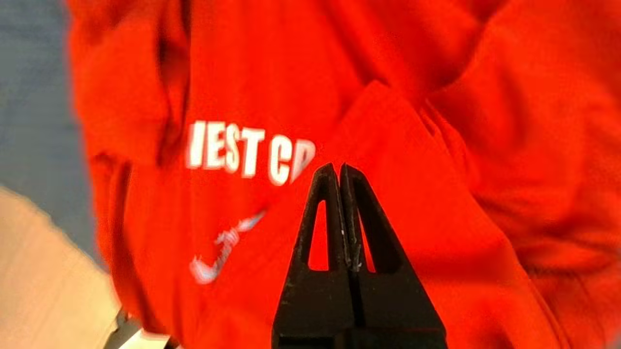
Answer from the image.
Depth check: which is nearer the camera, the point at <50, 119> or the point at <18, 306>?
point at <50, 119>
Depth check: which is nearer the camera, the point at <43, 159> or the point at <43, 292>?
point at <43, 159>
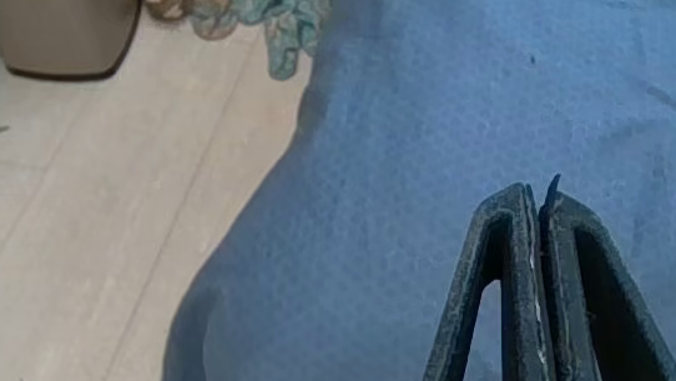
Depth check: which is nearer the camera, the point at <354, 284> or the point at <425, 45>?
point at <354, 284>
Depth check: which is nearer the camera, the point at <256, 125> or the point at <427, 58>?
point at <427, 58>
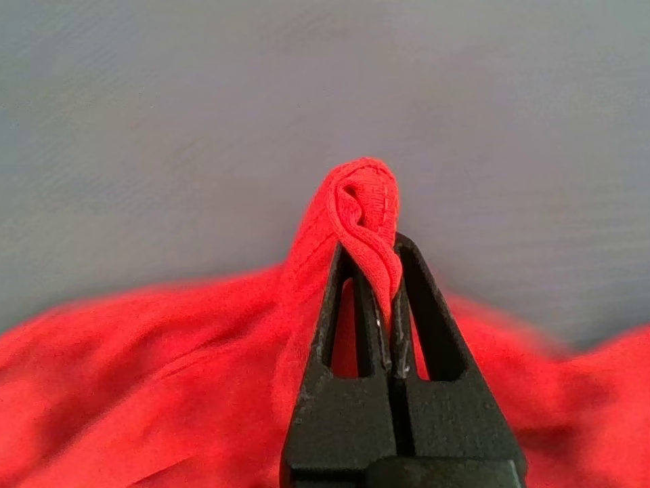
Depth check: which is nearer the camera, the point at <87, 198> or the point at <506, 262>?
point at <87, 198>
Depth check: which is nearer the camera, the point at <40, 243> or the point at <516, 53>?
point at <40, 243>
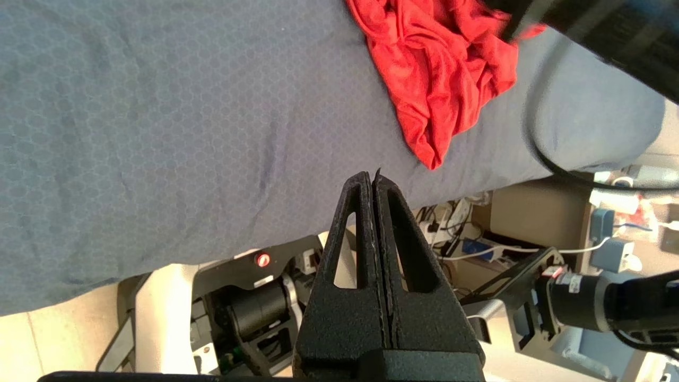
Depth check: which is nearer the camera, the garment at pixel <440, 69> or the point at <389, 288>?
point at <389, 288>
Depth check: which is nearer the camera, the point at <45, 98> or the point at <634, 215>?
point at <45, 98>
